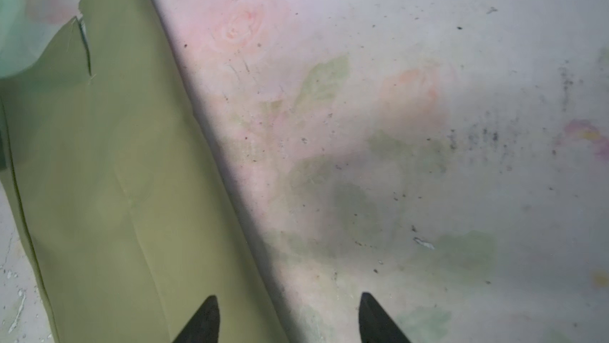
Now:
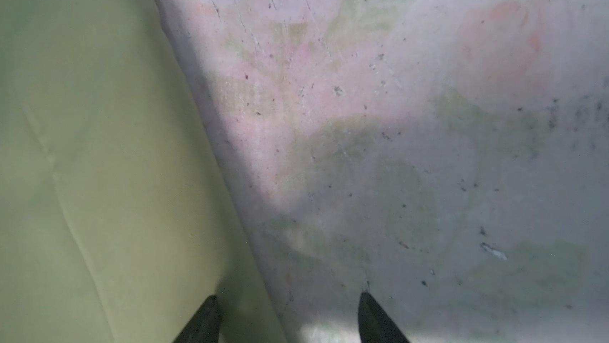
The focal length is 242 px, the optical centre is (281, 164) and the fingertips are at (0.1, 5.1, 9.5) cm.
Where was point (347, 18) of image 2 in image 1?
[306, 93]
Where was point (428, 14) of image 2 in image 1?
[358, 84]
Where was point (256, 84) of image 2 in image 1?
[252, 142]
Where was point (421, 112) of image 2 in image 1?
[360, 149]
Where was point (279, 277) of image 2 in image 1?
[274, 273]
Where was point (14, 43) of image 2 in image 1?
[112, 134]
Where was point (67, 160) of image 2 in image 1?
[139, 201]
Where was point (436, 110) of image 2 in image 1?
[371, 146]
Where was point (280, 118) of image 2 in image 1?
[268, 162]
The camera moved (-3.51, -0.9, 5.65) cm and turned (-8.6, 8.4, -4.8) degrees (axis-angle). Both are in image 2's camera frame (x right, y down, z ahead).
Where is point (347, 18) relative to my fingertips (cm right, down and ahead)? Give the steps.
Same point in image 1: (306, 93)
Lens distortion: small
Corrected for the turn = (306, 93) rotated by (8.6, -8.4, 4.8) degrees = (279, 53)
Disparity in x = 279 - 347 = -68 px
Pixels from centre = 279 - 281 = -2 px
Depth = (focal length * move right - pixels from centre * move ahead) / disparity = (242 * (-3.51) - (-2) * 5.65) / (-68) = (-849.42 - (-11.3)) / (-68) = -838.12 / (-68) = 12.3 cm
Right of the camera: about 3.3 cm
Down from the camera: about -6.9 cm
Offset = (right, down, depth) - fingertips = (3.3, -6.9, 12.3) - (0.1, 5.1, 9.5) = (3.2, -12.0, 2.8) cm
Between the fingers? no
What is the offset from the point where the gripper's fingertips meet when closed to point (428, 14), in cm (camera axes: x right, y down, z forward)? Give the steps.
Same point in image 1: (358, 84)
Lens distortion: small
Corrected for the turn = (358, 84) rotated by (8.6, -8.4, 4.8) degrees = (332, 51)
Disparity in x = 332 - 428 = -96 px
Pixels from centre = 332 - 281 = 51 px
Depth = (focal length * move right - pixels from centre * move ahead) / disparity = (242 * (-3.51) - 51 * 5.65) / (-96) = (-849.42 - 288.15) / (-96) = -1137.57 / (-96) = 11.8 cm
Right of the camera: about 7.1 cm
Down from the camera: about -6.8 cm
Offset = (right, down, depth) - fingertips = (7.1, -6.8, 11.8) - (0.1, 5.1, 9.5) = (7.0, -11.9, 2.3) cm
Between the fingers? no
